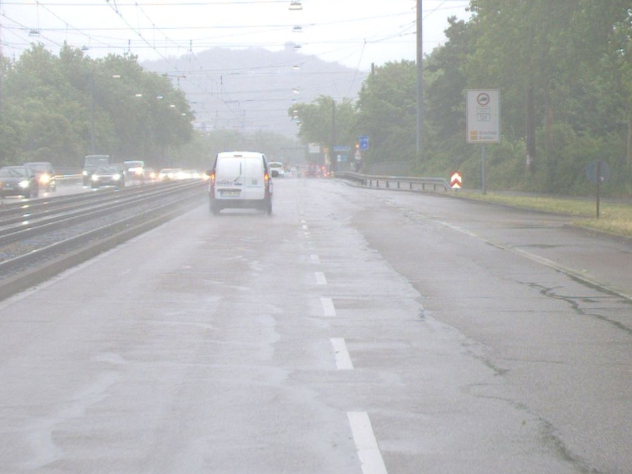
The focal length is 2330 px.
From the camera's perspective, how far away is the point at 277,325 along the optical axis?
2154 centimetres

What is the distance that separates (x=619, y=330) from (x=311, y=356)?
3.74 meters

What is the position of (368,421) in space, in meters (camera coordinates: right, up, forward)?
(0.31, -1.08, 13.68)

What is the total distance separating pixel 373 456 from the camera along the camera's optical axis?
39.3ft

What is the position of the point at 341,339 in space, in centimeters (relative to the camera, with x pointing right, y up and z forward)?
(22, -88, 2011)

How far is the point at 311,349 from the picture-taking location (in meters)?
19.1

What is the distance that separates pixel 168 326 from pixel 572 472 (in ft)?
33.6

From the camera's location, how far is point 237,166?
6485cm

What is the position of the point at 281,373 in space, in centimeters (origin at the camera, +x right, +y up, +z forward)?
(-25, -98, 1688)

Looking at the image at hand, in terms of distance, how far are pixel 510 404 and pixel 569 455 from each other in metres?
2.37

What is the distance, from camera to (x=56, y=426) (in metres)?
13.4

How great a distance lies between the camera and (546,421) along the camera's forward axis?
1378 centimetres

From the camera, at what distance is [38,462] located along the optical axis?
11866mm

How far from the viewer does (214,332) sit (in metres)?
20.6

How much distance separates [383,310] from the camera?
24.2 metres
